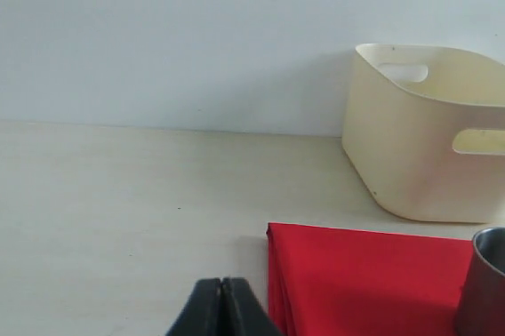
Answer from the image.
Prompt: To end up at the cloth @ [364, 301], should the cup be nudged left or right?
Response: left

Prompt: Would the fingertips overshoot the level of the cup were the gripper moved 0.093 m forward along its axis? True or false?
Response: false

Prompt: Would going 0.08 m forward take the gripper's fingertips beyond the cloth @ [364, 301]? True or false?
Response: false

